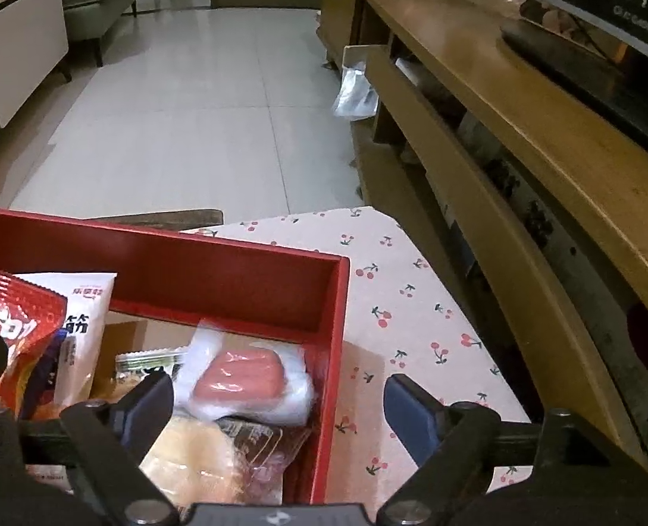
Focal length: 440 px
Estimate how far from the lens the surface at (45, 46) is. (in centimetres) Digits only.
99.6
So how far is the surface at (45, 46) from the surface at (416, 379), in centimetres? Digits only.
133.3
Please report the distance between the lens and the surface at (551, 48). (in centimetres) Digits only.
50.3
